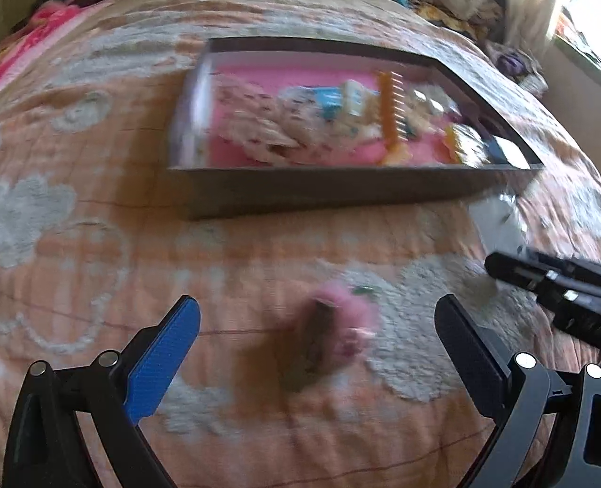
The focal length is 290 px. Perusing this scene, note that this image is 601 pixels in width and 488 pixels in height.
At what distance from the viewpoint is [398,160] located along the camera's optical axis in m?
0.189

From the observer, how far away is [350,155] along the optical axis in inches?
7.27

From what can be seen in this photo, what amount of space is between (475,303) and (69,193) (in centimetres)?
29.1

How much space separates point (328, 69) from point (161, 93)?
0.190 metres

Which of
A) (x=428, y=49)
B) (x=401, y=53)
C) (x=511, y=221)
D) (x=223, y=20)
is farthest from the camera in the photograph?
(x=428, y=49)

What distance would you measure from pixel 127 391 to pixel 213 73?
298 millimetres

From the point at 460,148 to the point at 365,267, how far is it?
152 mm

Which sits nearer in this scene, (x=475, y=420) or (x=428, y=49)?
(x=475, y=420)

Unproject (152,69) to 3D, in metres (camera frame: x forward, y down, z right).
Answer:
(0.260, -0.199, -0.177)

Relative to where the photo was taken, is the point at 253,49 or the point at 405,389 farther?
the point at 253,49

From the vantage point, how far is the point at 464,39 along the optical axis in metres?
0.528

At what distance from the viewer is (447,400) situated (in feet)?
0.419

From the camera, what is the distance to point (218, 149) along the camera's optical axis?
7.46 inches

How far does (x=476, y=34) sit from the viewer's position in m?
1.160

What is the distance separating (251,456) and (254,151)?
6.48 inches

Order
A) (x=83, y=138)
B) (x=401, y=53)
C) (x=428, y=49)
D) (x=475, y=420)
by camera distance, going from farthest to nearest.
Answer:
(x=428, y=49), (x=401, y=53), (x=83, y=138), (x=475, y=420)

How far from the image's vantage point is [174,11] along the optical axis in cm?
39.9

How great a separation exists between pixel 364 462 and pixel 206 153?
0.694 ft

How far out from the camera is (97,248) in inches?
5.53

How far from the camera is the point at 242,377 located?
125mm

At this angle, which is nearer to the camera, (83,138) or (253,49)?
(83,138)

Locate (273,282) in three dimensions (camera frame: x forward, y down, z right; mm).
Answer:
(149, 20, -14)

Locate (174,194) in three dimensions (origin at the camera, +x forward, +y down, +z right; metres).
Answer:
(0.169, -0.030, -0.080)
